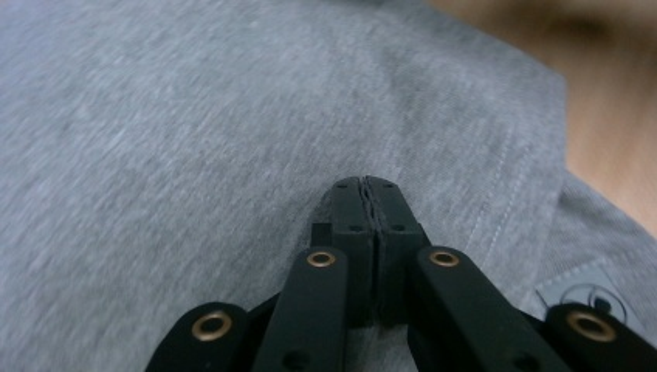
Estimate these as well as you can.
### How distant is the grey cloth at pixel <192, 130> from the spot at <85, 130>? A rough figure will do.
Around 3 cm, point to point.

